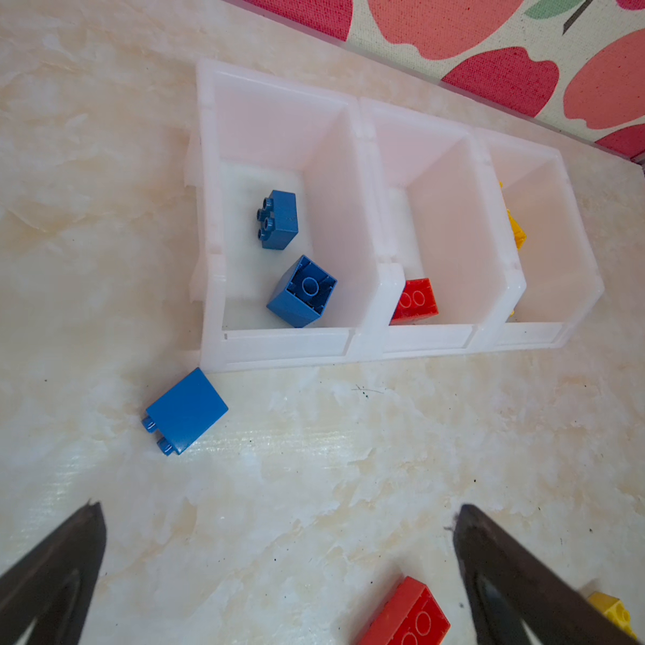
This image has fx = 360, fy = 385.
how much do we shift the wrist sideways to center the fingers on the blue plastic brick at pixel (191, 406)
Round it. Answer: Looks like 5 centimeters to the left.
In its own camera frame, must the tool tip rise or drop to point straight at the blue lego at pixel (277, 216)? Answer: Up, toward the blue lego at pixel (277, 216).
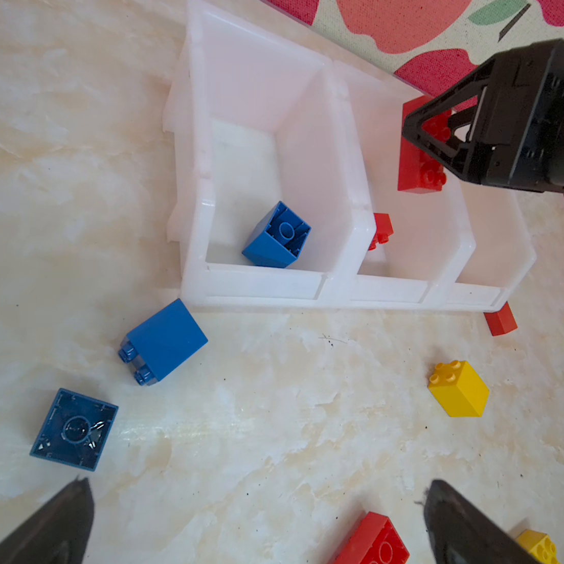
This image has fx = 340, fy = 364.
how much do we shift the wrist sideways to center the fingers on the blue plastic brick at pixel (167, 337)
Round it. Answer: Looks like 5 centimeters to the left.
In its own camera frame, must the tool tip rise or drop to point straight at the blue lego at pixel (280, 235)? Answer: Up, toward the blue lego at pixel (280, 235).
